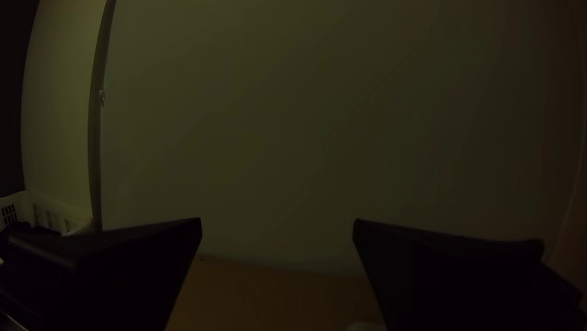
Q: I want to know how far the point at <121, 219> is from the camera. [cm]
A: Looks like 65.2 centimeters.
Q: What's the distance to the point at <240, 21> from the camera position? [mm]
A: It's roughly 529 millimeters from the lens.
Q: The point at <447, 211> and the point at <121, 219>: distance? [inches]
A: Around 37.8 inches.
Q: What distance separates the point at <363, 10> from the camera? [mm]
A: Roughly 517 millimeters.
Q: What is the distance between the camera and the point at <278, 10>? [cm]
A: Estimated at 52.3 centimeters.
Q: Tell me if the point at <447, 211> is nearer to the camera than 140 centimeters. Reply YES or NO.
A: YES
